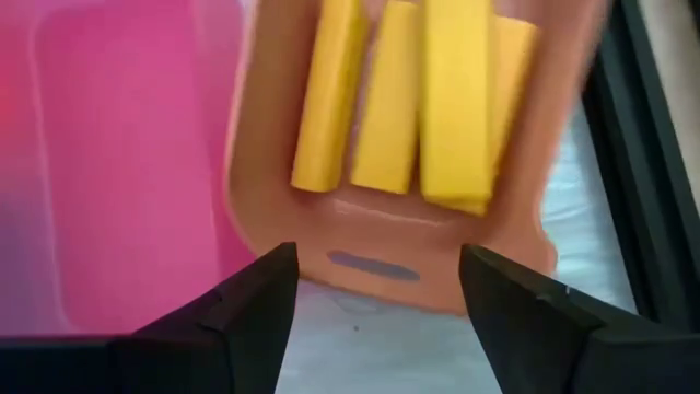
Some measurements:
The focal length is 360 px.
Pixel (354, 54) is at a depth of 15.4 cm.
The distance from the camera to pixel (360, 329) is 16.9 cm.
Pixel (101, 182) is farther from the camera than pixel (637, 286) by 3.2 cm.
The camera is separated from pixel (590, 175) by 15.7 cm.
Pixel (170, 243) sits 18.0 cm from the camera.
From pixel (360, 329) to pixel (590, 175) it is 12.5 cm.
